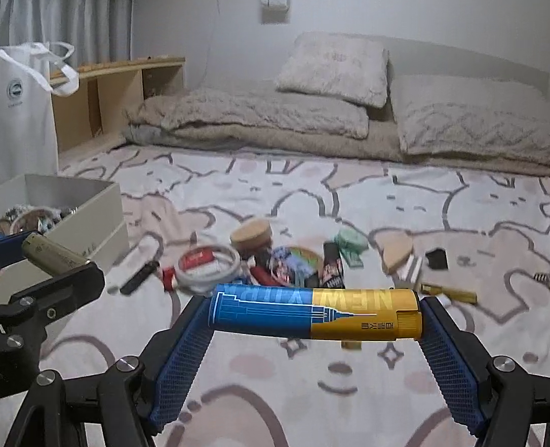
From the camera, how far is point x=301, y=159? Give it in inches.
34.3 in
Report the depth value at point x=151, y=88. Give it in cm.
137.0 cm
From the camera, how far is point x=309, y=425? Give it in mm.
220 mm
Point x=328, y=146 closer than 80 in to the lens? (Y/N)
Y
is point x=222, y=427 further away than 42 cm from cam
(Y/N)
N
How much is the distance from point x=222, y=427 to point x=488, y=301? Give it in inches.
13.6 in
